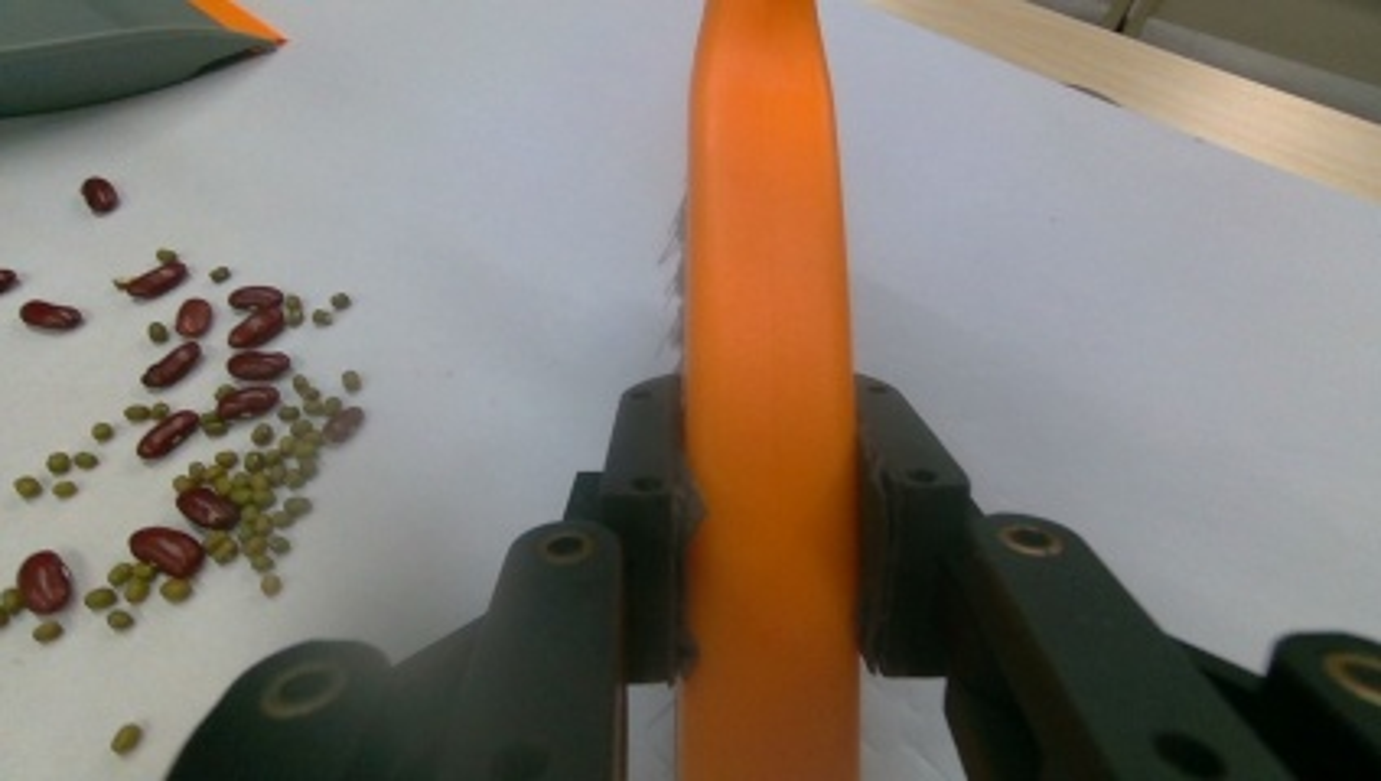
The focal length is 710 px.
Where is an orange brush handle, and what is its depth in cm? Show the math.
Position in the image: (767, 294)
Endpoints: (685, 390), (854, 390)
Size in the image = 854 − 685 = 169 px
Actual size ≈ 2.1 cm
Depth = focal length × actual size / size in the image = 710 × 2.1 / 169 = 8.8 cm
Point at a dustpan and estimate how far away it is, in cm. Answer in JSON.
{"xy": [115, 40], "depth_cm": 24.4}
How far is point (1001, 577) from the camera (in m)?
0.065
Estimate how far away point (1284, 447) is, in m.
0.192
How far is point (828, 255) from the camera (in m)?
0.091
